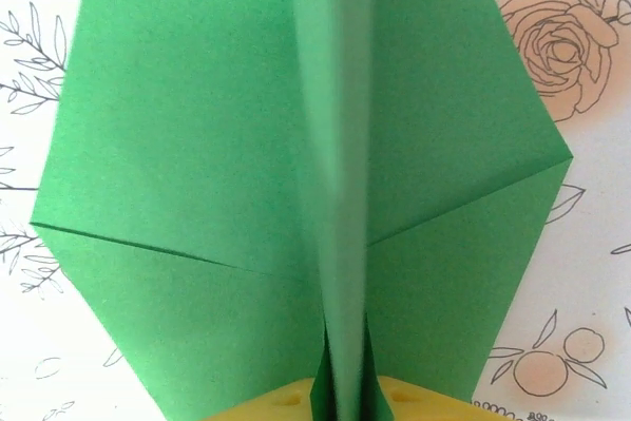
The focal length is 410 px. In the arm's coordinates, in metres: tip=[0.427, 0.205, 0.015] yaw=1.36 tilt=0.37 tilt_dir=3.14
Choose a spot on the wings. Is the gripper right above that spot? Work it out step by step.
Wings: at (190, 164)
Going straight down, the gripper lands at: (346, 395)
Offset right in the image: about -0.031 m
Offset up in the image: about 0.052 m
Image right, in the arm's axes = (cos(yaw), sin(yaw)) = (cos(1.36), sin(1.36)) = (0.209, 0.978)
Image up, in the arm's axes = (-sin(yaw), cos(yaw)) = (-0.978, 0.209)
Move = offset right * image right + offset up * image up = -0.031 * (0.209, 0.978) + 0.052 * (-0.978, 0.209) = (-0.057, -0.019) m
Target = tip + move = (0.427, 0.205) + (-0.057, -0.019) = (0.370, 0.186) m
Distance to move = sqrt((-0.057)^2 + (-0.019)^2) = 0.060 m
Lined up (within 0.02 m)? 0.060 >= 0.02, so no
